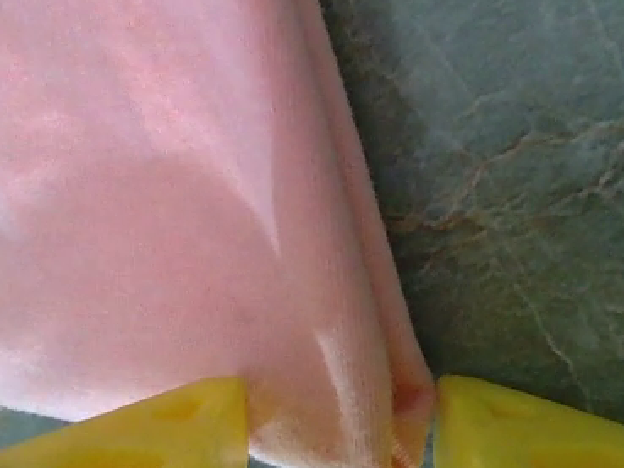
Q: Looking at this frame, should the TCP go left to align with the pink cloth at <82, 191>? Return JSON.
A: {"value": true}
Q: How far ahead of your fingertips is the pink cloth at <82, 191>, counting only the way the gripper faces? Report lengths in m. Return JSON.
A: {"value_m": 0.032}
